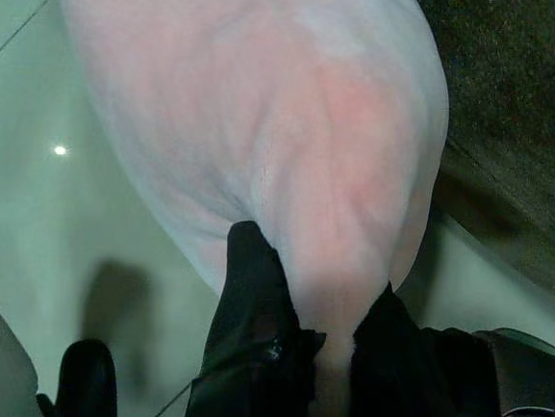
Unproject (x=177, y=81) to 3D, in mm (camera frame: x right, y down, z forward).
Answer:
(-24, -31, 94)

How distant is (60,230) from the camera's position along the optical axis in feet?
1.817

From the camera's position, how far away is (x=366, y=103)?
2.61 inches

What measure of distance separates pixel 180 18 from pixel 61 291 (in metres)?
0.562

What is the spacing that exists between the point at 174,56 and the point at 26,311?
0.601 meters

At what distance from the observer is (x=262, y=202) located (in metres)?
0.069

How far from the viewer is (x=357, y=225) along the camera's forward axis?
0.198ft

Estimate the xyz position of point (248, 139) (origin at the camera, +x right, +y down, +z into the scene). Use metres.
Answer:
(-0.006, -0.013, 0.075)

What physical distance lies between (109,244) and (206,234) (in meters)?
0.472

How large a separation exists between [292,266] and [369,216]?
14 millimetres

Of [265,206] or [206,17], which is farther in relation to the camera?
[206,17]

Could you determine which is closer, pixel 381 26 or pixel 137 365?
pixel 381 26

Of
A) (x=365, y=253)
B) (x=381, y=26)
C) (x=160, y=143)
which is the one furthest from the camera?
(x=160, y=143)

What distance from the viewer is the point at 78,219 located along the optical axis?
1.807 ft

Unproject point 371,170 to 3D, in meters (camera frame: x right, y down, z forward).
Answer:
(0.015, -0.006, 0.063)

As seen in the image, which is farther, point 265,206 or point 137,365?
point 137,365

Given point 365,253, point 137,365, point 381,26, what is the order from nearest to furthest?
point 365,253 < point 381,26 < point 137,365

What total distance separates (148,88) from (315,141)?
6.0 cm

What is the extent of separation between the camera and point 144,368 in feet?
1.736

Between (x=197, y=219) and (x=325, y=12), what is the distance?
68 mm

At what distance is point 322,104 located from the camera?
6.7 cm

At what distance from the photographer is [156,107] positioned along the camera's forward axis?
10.2cm

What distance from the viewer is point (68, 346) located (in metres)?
0.550
